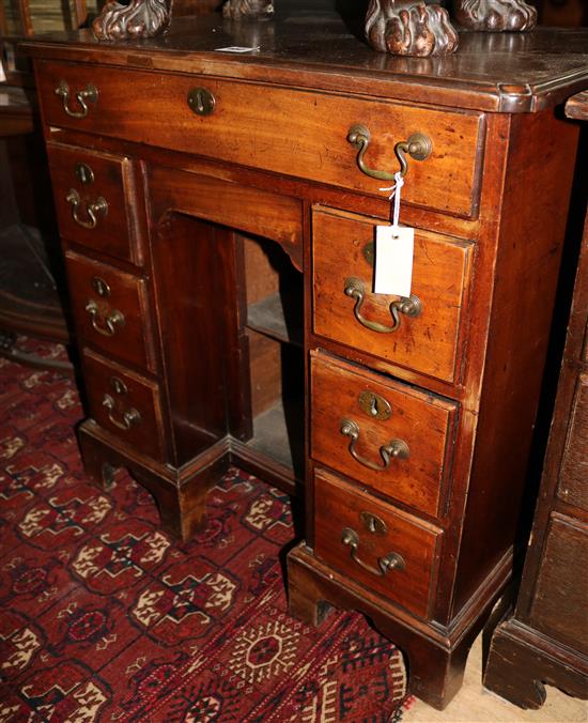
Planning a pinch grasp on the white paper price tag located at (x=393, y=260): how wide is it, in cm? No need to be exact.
Approx. 4 centimeters
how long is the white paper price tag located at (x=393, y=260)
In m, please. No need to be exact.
Approx. 0.07 meters
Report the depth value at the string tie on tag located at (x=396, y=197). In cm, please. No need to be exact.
Approx. 124 centimeters
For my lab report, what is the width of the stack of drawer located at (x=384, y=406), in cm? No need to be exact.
Approx. 18 centimeters
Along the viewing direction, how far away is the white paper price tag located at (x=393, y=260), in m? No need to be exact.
Approx. 1.27 meters
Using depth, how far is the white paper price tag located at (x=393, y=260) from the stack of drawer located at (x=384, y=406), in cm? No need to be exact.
Approx. 20 centimeters
